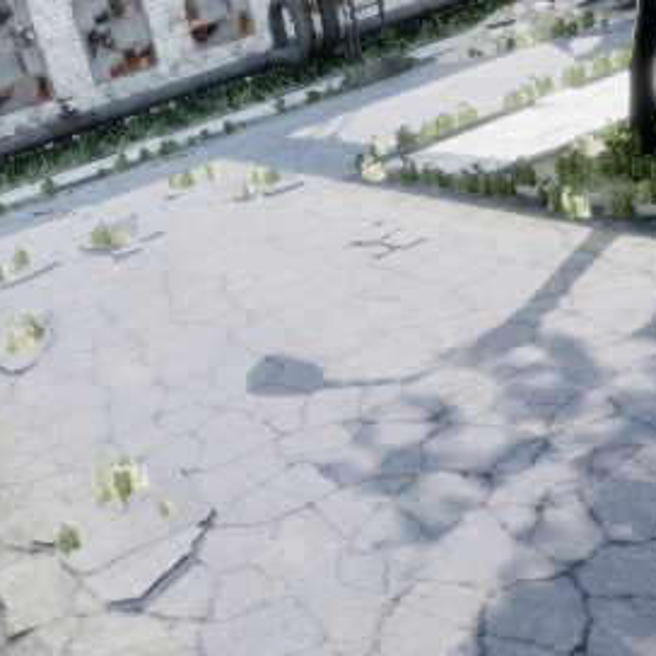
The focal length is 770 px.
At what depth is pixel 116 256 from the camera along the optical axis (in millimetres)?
13413

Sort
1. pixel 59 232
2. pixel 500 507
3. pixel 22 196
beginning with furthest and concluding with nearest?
pixel 22 196, pixel 59 232, pixel 500 507

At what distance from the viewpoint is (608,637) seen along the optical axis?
4739mm

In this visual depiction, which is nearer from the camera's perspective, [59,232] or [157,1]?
[59,232]

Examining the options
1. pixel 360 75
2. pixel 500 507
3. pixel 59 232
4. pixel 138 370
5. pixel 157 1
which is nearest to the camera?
pixel 500 507

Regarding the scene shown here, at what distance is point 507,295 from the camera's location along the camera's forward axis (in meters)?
9.02

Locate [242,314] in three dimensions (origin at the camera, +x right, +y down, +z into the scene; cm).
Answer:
(-115, -17, 999)

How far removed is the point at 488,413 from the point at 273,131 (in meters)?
15.8

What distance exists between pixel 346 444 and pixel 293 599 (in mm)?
1828

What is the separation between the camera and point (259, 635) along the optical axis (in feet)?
16.6

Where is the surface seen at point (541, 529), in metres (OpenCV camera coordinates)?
(1.37, 1.36, 5.61)

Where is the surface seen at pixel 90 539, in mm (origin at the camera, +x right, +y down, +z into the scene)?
(-1997, 1774, 6208)

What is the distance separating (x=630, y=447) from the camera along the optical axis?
627 centimetres

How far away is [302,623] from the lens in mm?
5107

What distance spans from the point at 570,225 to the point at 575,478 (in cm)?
521

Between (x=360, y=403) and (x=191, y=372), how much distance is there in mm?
2245

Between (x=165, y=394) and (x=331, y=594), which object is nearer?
(x=331, y=594)

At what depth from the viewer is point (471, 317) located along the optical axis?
28.5ft

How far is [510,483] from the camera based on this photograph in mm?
6095

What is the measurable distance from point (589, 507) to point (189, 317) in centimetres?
597

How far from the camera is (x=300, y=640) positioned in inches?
196

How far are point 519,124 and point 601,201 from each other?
17.9 feet

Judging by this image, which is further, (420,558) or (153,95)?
(153,95)
